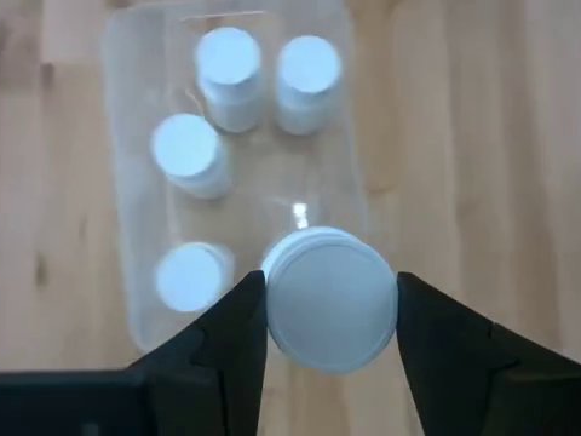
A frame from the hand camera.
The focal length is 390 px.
Query: the depth at pixel (x=575, y=285)? Reply in plain English.
Result: I'd estimate 30.7 cm.
Query: Assess if pixel (x=34, y=221) is at a larger distance from the camera than the held bottle at (x=331, y=297). Answer yes or no.
Result: yes
Query: what is distance of pixel (x=65, y=309) to the camera
Reply in plain English.
Result: Roughly 27.7 cm.
Query: Tell me which of pixel (x=203, y=73) and pixel (x=414, y=205) sits nearer to the lens. Reply in plain English.
Result: Pixel (x=203, y=73) is closer.
Query: Where along the depth axis is pixel (x=28, y=328), counting from the camera? Reply in plain English.
Result: Roughly 27.3 cm.
Query: Roughly how far is the held bottle at (x=331, y=297) from pixel (x=575, y=285) in the actual scene? Reply in plain English.
Result: Roughly 29.5 cm.
Query: In this photo, does pixel (x=467, y=296) lie less than 60 cm from the point the shot was taken from? Answer yes or no.
Result: yes
Query: what is distance between pixel (x=28, y=328) and pixel (x=467, y=296)
Reply in plain English.
Result: About 32.2 cm apart.
